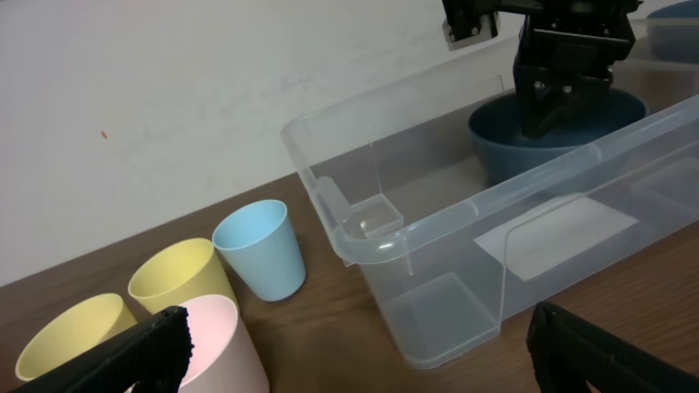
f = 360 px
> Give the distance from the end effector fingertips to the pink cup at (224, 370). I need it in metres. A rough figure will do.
0.16
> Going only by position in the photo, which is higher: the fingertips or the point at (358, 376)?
The fingertips.
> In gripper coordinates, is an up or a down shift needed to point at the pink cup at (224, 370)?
down
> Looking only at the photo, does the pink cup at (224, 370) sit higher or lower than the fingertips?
Lower.
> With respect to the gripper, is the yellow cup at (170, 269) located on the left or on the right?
left
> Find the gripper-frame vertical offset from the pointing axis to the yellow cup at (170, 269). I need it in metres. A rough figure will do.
down: 0.14
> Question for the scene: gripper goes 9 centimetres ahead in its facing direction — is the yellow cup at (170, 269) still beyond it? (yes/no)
Yes.
